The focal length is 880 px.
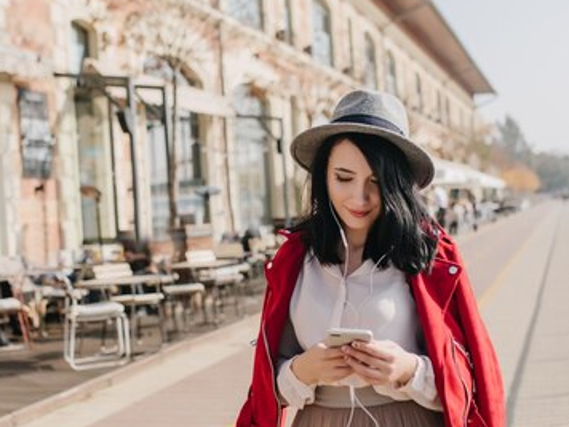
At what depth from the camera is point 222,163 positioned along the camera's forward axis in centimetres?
2201

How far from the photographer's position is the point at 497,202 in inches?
2554

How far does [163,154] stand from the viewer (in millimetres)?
19217

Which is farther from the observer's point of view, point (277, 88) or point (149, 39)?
point (277, 88)

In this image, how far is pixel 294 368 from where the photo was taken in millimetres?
2248

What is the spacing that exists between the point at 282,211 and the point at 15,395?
62.8ft

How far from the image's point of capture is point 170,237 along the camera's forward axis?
15.3 metres

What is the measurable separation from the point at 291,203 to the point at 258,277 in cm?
827

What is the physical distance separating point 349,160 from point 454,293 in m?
0.45

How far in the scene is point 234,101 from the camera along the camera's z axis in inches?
919

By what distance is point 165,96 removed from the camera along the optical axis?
1507cm

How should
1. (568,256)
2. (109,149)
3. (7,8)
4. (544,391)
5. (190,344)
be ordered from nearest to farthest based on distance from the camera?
1. (544,391)
2. (190,344)
3. (7,8)
4. (109,149)
5. (568,256)

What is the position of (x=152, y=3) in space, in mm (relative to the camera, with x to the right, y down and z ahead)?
(-2514, -3997, 16958)

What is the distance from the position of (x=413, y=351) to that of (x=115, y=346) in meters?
8.41

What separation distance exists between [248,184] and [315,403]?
22.6m

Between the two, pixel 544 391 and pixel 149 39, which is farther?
pixel 149 39

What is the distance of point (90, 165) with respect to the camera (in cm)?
1614

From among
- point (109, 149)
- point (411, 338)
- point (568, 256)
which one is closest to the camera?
point (411, 338)

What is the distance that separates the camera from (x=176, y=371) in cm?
895

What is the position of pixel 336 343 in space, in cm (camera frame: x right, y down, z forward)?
(12, 31, 206)

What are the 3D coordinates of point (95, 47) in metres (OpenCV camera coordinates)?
(-3.41, -3.00, 16.03)

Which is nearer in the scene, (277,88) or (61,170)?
(61,170)

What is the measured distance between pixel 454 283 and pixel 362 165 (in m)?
0.39
